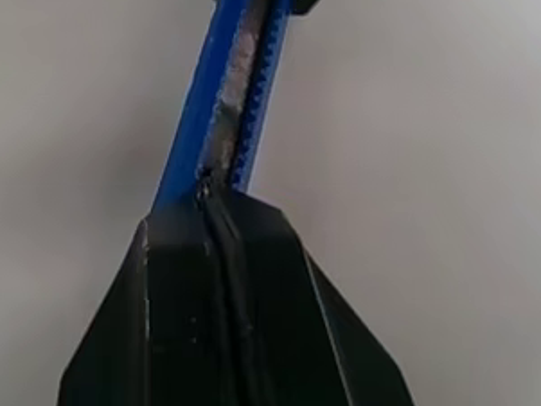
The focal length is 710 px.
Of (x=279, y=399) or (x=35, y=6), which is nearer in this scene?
(x=279, y=399)

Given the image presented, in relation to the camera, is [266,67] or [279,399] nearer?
[279,399]

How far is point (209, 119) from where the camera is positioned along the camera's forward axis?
0.360 feet

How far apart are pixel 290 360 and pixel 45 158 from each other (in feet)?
0.218

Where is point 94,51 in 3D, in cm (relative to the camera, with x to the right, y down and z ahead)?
(-3.1, -2.7, 12.1)

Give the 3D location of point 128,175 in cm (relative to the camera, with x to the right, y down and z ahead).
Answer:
(-2.4, -0.5, 11.7)

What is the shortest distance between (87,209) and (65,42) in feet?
0.100

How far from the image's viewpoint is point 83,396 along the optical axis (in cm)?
6.3

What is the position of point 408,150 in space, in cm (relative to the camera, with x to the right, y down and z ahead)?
(2.5, -1.0, 13.5)

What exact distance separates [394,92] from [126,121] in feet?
0.168

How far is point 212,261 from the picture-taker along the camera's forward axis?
2.91 inches

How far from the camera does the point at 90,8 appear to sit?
12.3cm

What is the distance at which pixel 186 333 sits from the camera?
65 mm

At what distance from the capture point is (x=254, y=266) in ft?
0.235

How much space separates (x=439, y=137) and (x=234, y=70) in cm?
4.5

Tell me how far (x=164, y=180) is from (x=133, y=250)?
0.030 m

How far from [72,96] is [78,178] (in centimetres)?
1.5

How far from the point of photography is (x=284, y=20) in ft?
0.410

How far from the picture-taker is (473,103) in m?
0.145

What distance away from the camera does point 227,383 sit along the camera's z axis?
0.062 metres
